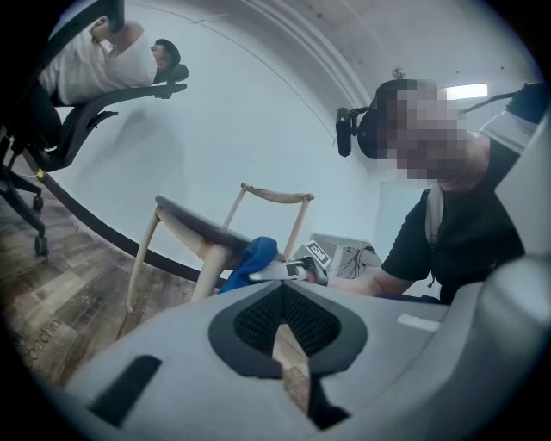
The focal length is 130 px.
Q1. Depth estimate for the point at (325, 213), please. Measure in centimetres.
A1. Somewhere near 149.8 centimetres.

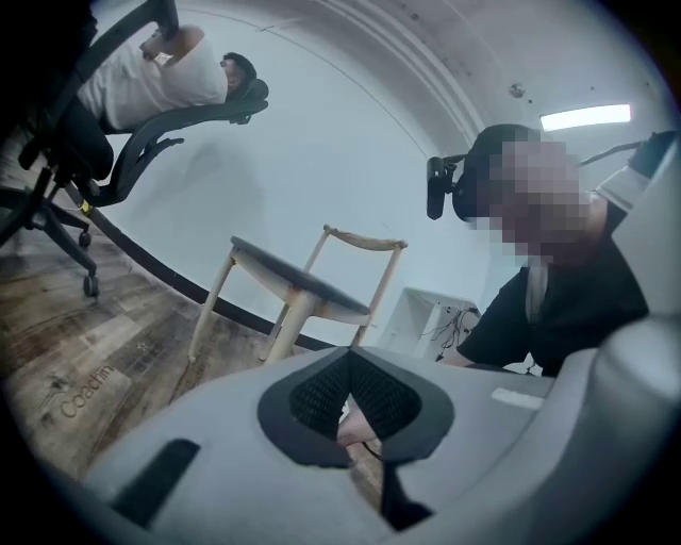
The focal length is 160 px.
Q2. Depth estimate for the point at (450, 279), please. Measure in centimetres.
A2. Somewhere near 171.1 centimetres.

